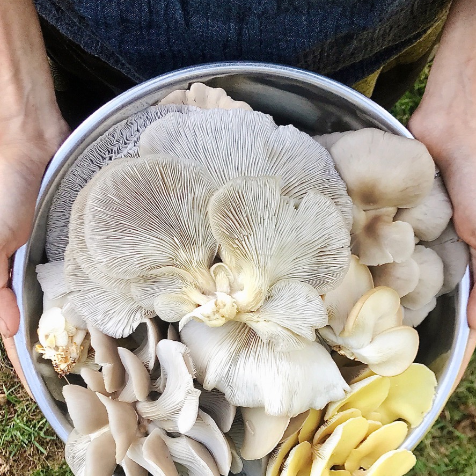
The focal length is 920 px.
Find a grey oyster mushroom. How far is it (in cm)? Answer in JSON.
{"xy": [94, 162], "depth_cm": 63.8}
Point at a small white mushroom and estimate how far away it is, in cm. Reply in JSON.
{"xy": [382, 169], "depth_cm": 61.4}
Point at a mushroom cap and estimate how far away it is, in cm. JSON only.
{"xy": [250, 153], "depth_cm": 60.5}
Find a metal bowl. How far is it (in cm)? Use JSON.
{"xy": [287, 107], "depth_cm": 67.9}
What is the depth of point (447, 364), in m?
0.66
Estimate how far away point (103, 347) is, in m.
0.61
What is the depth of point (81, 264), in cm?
59.4
